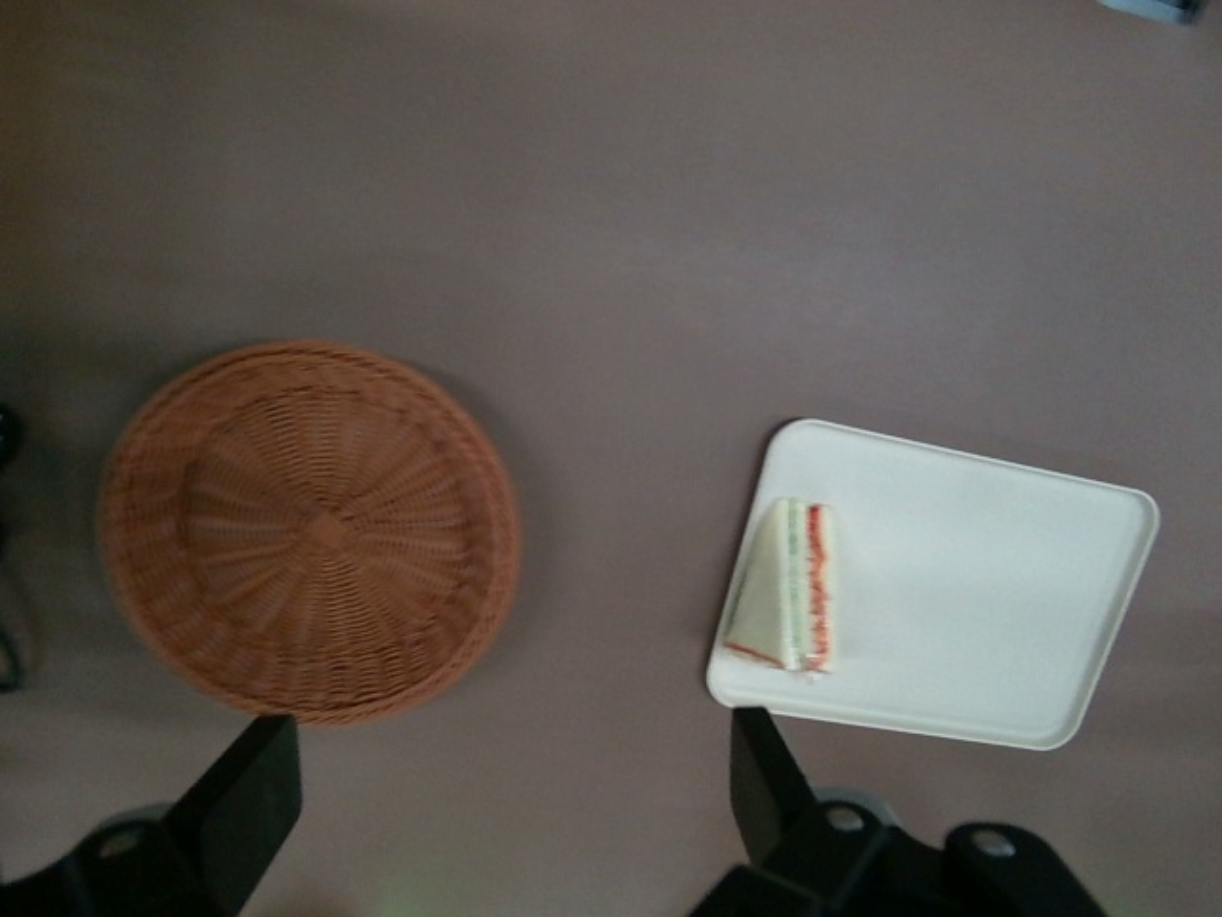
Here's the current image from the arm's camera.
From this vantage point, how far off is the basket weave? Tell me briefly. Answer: 56.8 cm.
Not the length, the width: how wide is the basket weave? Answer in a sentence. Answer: I'd estimate 28.9 cm.
